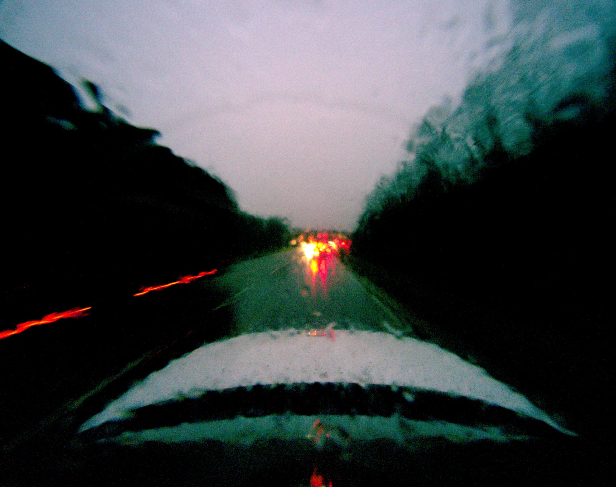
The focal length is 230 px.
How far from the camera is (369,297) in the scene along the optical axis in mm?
6674

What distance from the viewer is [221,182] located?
7.64 m

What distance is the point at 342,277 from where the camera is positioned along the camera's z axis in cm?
3398

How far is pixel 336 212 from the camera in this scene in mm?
34032

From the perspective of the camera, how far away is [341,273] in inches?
1339

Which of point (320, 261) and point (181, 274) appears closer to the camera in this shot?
point (181, 274)

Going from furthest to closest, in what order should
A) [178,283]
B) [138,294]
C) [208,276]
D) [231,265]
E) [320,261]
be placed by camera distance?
[320,261] → [231,265] → [208,276] → [178,283] → [138,294]

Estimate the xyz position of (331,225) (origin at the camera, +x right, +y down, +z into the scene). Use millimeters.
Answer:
(2839, -2491, 34223)

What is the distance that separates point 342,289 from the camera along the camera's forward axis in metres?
33.7

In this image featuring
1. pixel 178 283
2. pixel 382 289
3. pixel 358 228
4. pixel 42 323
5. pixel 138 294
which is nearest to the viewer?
pixel 42 323

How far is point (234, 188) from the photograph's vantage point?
856 cm

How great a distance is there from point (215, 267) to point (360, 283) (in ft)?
17.2

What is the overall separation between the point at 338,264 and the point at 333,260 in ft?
2.93

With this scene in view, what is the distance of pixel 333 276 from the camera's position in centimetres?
3408

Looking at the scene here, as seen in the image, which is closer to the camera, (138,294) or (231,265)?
(138,294)

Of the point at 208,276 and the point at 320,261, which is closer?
the point at 208,276

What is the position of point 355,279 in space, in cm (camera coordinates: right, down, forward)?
(179, 154, 956)

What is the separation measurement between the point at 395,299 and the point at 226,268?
18.4 feet

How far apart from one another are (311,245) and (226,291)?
64.5 meters

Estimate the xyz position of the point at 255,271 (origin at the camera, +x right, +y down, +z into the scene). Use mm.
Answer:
(-3011, 1547, 12262)

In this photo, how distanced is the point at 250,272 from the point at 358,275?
5.42 meters

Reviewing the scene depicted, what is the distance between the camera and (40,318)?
2.69 meters

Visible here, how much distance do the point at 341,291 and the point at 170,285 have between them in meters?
30.0
